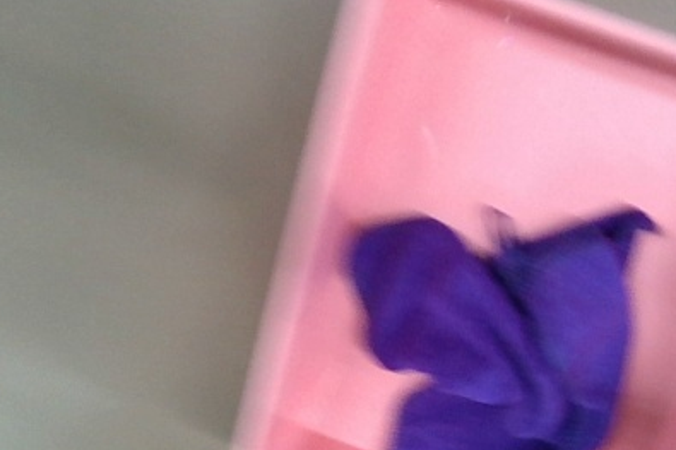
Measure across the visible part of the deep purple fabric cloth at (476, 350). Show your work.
Real size ~ 15.4 cm
Endpoints: (375, 354), (626, 345)
Apparent size = sqrt((626 - 375)**2 + (354 - 345)**2) = 251 px
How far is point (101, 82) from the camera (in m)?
0.398
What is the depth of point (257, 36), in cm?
37.5
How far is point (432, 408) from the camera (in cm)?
43.5
